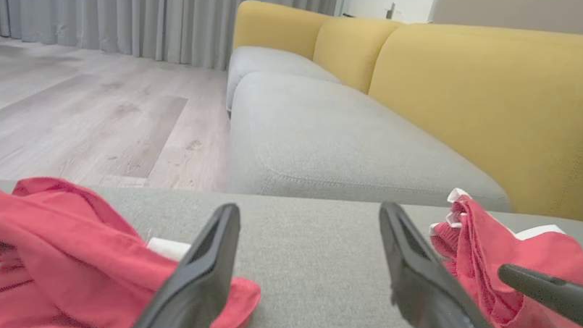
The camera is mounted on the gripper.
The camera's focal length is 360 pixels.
Relative to the camera, the spot at (385, 188) sits at a depth of 2 feet.
From the viewpoint of this photo, the spot at (278, 65) is 6 feet away.
Of the pair the spot at (290, 85) and the spot at (129, 309), the one farther out is the spot at (290, 85).
The z-distance from the camera to the spot at (385, 160) is 2 feet.
